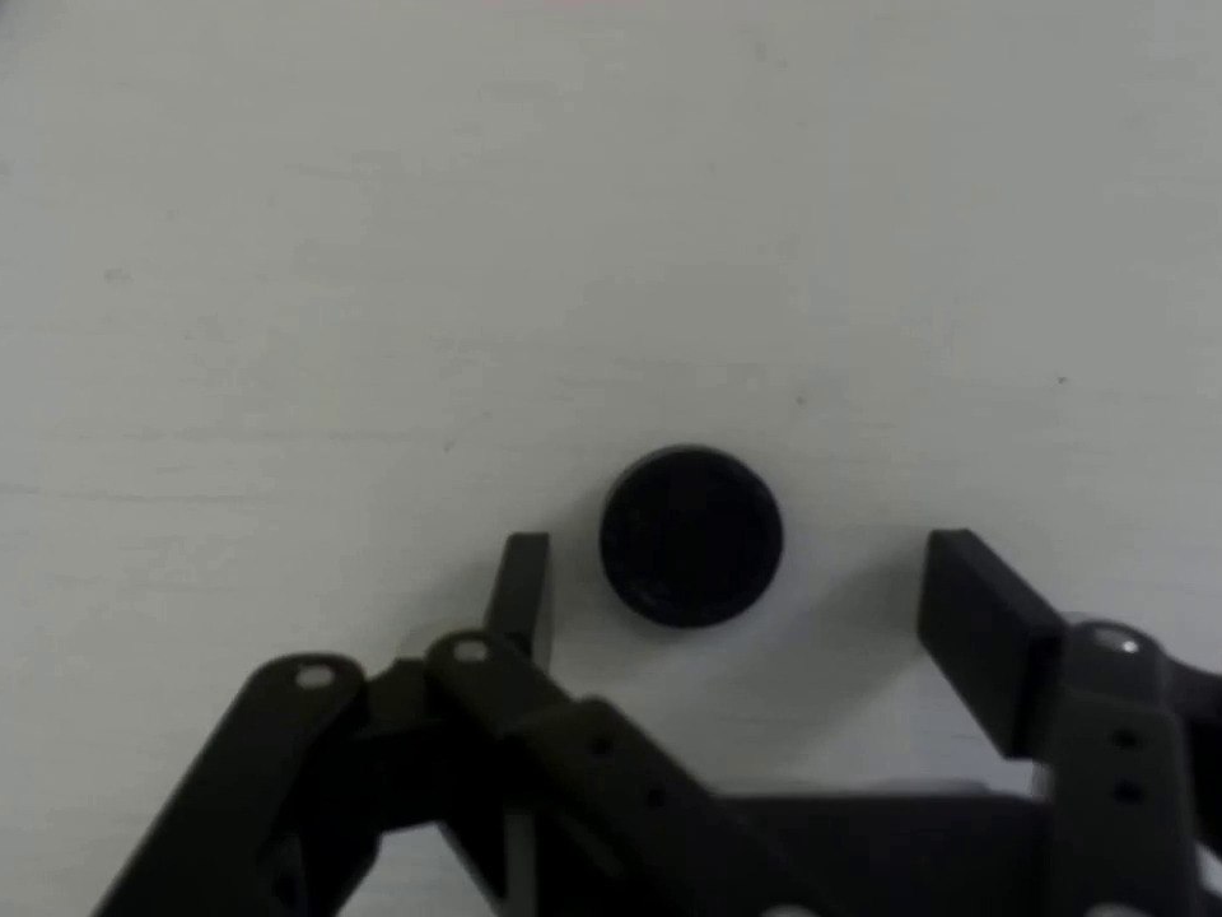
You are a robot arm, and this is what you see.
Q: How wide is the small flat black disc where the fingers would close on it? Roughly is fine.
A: 3cm.
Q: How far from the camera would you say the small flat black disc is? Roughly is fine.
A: 16cm.
